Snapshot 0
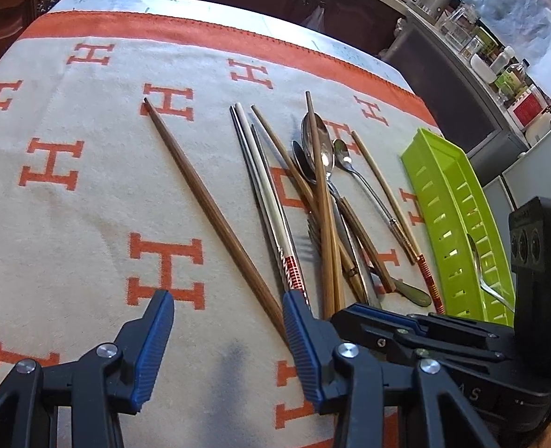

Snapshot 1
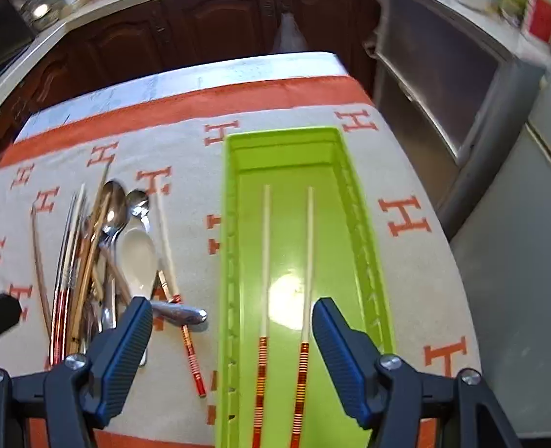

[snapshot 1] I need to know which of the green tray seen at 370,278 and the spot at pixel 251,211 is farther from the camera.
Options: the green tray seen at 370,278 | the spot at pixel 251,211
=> the spot at pixel 251,211
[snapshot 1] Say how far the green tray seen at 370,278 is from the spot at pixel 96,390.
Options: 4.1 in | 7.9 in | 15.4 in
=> 7.9 in
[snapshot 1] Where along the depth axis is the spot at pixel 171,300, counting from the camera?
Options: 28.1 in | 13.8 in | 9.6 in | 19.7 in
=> 9.6 in
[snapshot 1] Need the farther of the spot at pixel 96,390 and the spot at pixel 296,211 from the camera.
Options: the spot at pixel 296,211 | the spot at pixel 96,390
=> the spot at pixel 296,211
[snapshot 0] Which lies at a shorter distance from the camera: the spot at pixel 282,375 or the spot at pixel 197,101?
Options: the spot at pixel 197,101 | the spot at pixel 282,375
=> the spot at pixel 282,375
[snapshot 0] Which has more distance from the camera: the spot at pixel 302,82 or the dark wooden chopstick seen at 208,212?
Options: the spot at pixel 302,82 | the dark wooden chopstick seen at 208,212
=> the spot at pixel 302,82
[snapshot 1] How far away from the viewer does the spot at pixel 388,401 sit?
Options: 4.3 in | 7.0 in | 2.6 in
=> 2.6 in
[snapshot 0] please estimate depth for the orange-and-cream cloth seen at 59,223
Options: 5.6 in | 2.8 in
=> 5.6 in
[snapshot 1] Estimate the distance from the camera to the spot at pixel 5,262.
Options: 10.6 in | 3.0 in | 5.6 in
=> 10.6 in
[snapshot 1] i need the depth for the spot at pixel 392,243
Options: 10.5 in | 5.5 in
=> 10.5 in
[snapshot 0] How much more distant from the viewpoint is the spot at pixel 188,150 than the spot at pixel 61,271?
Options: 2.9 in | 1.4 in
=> 2.9 in
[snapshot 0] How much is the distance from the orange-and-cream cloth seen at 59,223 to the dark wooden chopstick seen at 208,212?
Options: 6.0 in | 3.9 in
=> 3.9 in
